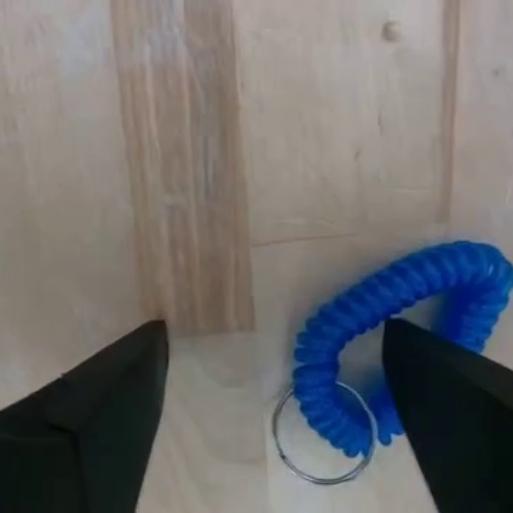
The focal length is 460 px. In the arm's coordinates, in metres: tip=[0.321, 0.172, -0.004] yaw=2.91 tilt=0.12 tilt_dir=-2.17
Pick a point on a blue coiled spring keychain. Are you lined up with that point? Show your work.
Blue coiled spring keychain: pixel (384, 294)
Where the gripper would land: (271, 337)
Error right in the image ≈ 0.022 m
Error up in the image ≈ 0.014 m
Image right, in the arm's axes = (cos(yaw), sin(yaw)) = (cos(2.91), sin(2.91)) = (-0.973, 0.230)
Image up, in the arm's axes = (-sin(yaw), cos(yaw)) = (-0.230, -0.973)
Move = error right * image right + error up * image up = 0.022 * (-0.973, 0.230) + 0.014 * (-0.230, -0.973) = (-0.025, -0.009) m
Goal = tip + move = (0.321, 0.172) + (-0.025, -0.009) = (0.296, 0.163) m
Distance to move = sqrt((-0.025)^2 + (-0.009)^2) = 0.027 m
Lined up (within 0.02 m)? 0.027 >= 0.02, so no
